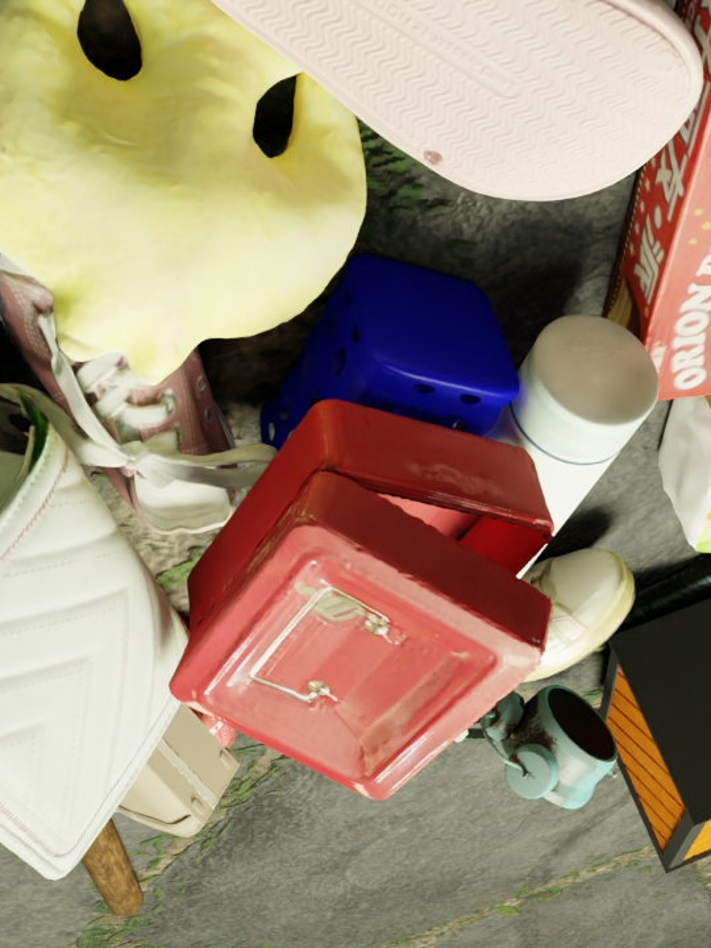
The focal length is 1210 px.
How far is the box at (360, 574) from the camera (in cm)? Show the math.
Edge pixels: (461, 431), (294, 761)
True span ≈ 17.4 cm
Apparent span = √((461 − 294)² + (761 − 431)²) = 370 px
Distance from the camera = focal length × true span / apparent span = 1210 × 17.4 / 370 = 56.9 cm
